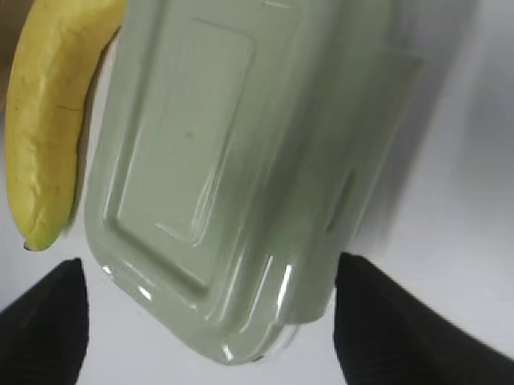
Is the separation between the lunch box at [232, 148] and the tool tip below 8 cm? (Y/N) Y
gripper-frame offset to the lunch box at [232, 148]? 0.8 cm right / 2.3 cm up / 4.0 cm forward
